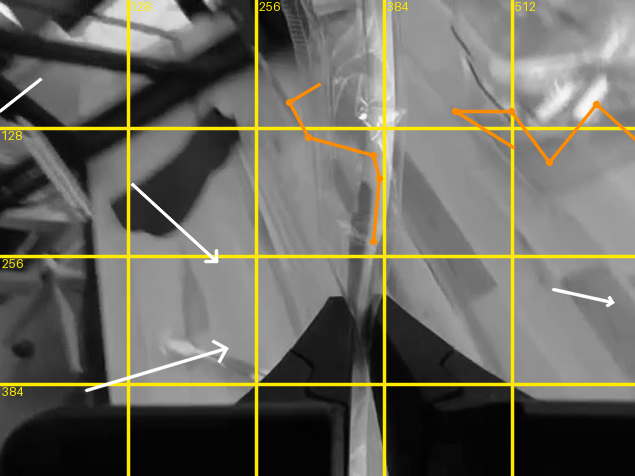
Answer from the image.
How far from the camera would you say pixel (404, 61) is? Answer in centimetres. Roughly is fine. 53 cm
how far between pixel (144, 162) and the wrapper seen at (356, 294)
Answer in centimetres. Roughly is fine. 59 cm
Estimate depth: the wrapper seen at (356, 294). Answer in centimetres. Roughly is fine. 10 cm
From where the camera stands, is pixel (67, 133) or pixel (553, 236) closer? pixel (553, 236)
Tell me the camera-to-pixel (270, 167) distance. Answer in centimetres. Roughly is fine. 52 cm
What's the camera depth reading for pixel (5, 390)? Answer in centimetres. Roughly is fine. 164 cm
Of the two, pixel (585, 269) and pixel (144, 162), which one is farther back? pixel (144, 162)
